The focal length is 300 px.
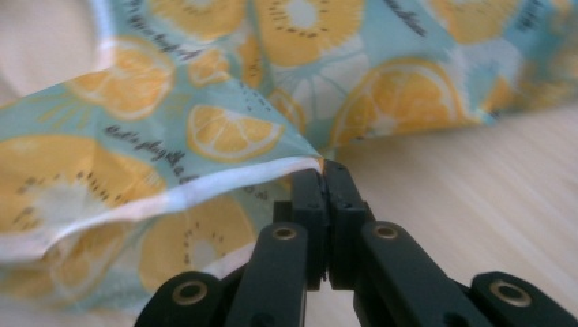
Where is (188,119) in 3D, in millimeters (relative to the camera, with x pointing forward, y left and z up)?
(123, 41, 18)

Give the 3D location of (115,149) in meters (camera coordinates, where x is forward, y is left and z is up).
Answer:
(0.115, 0.068, 0.006)

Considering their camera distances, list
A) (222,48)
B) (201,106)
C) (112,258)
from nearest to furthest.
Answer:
(112,258) < (201,106) < (222,48)

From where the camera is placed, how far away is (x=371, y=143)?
16.5 centimetres

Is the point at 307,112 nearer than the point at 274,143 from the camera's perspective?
No

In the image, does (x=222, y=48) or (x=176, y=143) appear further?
(x=222, y=48)

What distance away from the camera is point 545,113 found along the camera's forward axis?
0.198 meters

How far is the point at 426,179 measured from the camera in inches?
6.30

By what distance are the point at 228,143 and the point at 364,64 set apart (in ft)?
0.288

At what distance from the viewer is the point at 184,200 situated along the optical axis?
0.104 metres

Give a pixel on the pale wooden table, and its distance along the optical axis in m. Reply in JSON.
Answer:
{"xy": [476, 184], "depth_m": 0.165}

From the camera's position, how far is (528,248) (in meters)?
0.153

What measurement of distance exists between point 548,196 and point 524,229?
0.031m

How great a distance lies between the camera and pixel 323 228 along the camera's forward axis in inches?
3.05

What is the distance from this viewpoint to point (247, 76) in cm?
15.4

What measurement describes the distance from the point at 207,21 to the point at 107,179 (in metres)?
0.109

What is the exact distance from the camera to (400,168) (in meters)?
0.161

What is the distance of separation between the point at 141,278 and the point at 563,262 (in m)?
0.201
